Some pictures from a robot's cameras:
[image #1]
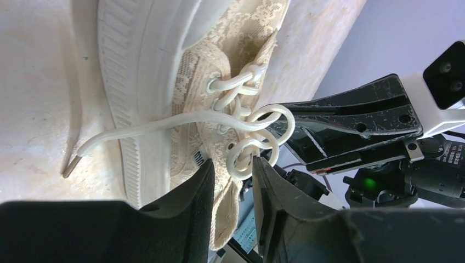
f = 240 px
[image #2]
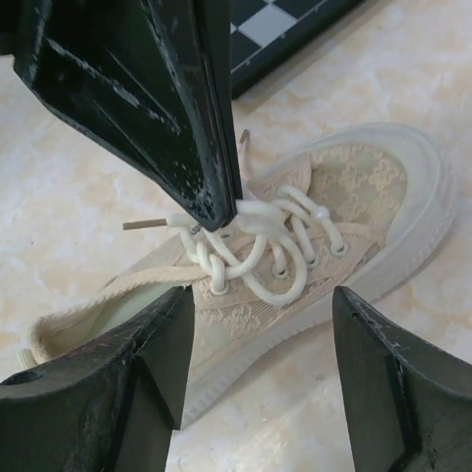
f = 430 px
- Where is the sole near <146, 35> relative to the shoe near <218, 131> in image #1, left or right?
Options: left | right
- left
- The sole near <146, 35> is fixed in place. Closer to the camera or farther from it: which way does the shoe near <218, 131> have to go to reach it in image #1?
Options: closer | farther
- closer
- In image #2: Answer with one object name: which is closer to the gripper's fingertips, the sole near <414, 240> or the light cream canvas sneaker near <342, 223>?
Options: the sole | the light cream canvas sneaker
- the light cream canvas sneaker
